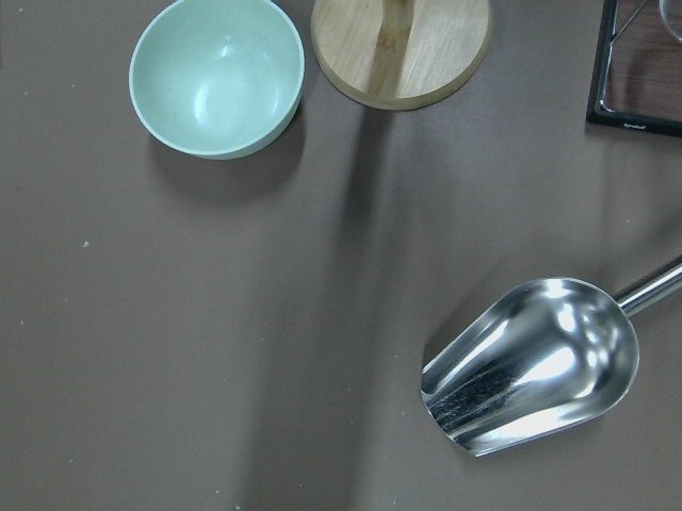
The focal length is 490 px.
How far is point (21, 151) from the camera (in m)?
0.437
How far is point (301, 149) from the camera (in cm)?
41.0
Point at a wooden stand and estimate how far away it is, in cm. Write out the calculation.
Location: (391, 53)
Endpoints: (315, 54), (484, 54)
Size in pixels = 484 − 315 = 169 px
Actual size ≈ 13.8 cm
Distance = focal length × actual size ÷ size in pixels = 490 × 13.8 ÷ 169 = 40.0 cm
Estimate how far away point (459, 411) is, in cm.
35.0
